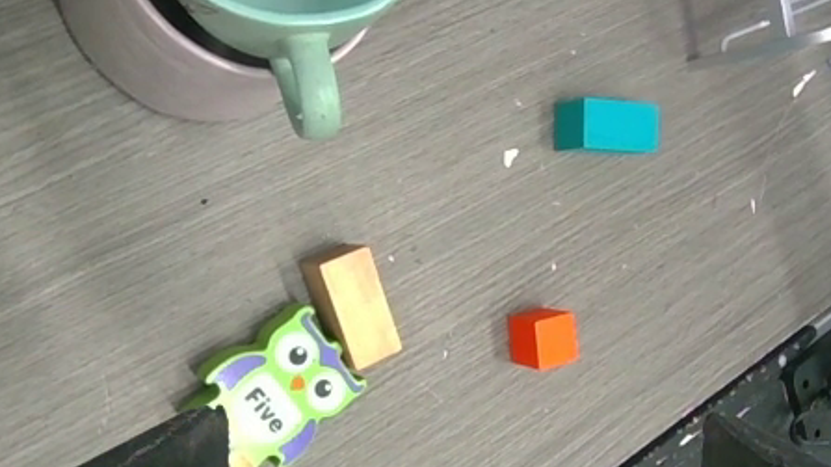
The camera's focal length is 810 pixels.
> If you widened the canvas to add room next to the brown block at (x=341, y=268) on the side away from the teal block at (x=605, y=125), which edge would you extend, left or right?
left
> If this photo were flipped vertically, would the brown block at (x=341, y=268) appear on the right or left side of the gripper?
left
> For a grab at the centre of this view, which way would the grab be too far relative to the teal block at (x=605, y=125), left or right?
left
